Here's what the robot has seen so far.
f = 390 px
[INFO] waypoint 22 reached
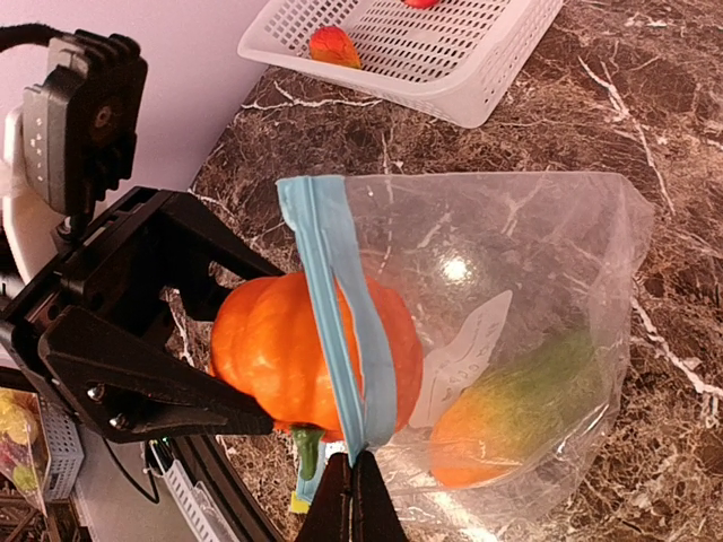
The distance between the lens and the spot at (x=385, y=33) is 416 millimeters.
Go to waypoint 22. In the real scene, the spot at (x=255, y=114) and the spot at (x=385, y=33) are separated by 226 millimeters, point to point.
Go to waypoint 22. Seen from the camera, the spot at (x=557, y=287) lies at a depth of 252 millimeters.
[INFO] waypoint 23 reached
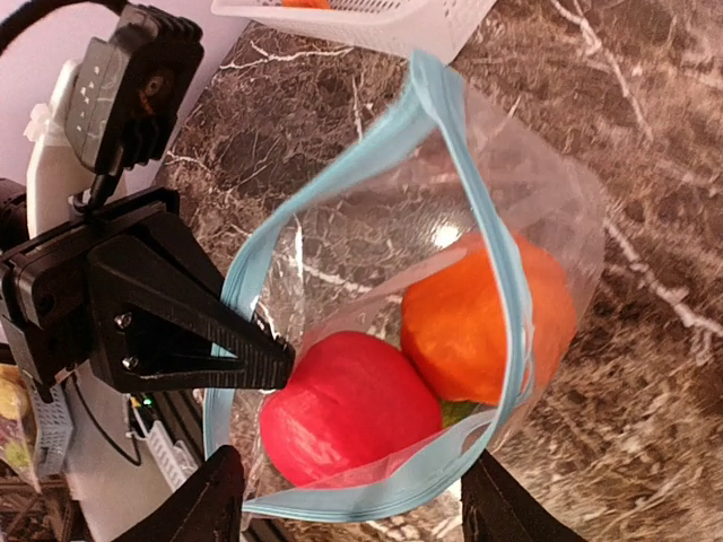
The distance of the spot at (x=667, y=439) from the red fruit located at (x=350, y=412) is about 198 millimeters.
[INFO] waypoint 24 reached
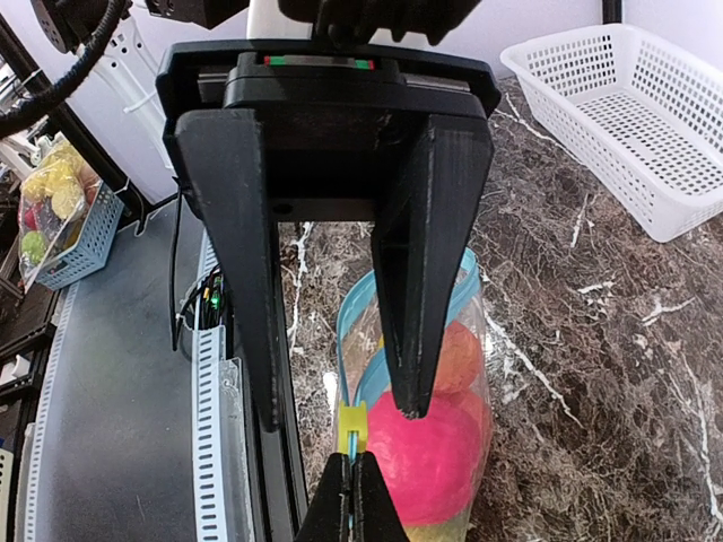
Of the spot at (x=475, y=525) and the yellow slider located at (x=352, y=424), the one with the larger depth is the spot at (x=475, y=525).
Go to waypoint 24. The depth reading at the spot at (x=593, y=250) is 346 millimeters.
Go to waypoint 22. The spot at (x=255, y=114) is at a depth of 531 millimeters.
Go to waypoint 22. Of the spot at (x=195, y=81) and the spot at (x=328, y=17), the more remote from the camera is the spot at (x=195, y=81).
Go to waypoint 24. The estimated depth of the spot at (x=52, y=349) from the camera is 562 millimeters.
